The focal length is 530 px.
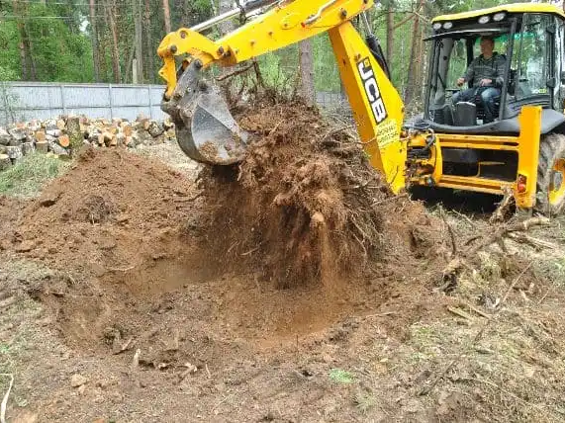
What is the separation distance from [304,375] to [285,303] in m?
1.11

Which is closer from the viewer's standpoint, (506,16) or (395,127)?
(395,127)

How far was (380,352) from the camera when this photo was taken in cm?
341

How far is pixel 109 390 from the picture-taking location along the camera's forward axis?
3.08 meters

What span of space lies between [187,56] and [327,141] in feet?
4.39

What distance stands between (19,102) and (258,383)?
541 inches

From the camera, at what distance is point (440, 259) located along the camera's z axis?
4647 millimetres

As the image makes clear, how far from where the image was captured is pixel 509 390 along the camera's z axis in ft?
9.83

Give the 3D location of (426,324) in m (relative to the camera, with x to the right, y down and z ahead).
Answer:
(1.01, 0.79, 3.70)

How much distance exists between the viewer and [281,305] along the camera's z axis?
427cm

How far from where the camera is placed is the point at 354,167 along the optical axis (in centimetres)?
449

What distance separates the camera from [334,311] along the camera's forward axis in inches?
164

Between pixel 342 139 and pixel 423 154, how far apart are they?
2712 mm

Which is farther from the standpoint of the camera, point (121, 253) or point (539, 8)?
point (539, 8)

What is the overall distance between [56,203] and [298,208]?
3426mm

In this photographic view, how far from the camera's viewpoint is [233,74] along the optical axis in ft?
14.7

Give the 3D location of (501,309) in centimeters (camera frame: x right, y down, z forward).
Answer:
(159, 72, 387)

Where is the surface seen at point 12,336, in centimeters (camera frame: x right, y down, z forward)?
(-190, 88, 367)

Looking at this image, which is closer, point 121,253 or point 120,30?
point 121,253

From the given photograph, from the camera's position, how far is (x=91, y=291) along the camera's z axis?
4544 millimetres

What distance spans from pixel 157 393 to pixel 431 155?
16.1 feet

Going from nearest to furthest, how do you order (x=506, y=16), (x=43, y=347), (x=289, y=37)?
(x=43, y=347)
(x=289, y=37)
(x=506, y=16)

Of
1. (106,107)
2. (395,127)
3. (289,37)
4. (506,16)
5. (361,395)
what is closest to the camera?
(361,395)
